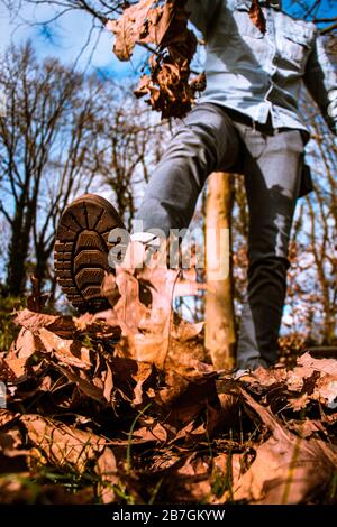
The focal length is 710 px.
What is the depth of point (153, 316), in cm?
117.0
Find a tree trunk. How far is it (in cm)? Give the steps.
Position in the image: (224, 278)
Endpoints: (219, 173), (221, 368)
Apparent span = √((221 - 219)² + (368 - 173)²) = 195 px
Actual span ≈ 107.9 cm
Depth = focal length × actual span / apparent span = 710 × 107.9 / 195 = 392.9 cm
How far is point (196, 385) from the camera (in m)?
1.198
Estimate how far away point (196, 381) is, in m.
1.193
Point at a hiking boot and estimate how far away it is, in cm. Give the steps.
Position in the image: (84, 250)
Endpoints: (80, 311), (90, 194)
Apparent span = √((90 - 80)² + (311 - 194)²) = 117 px
Actual span ≈ 24.7 cm
Depth = focal length × actual span / apparent span = 710 × 24.7 / 117 = 149.9 cm
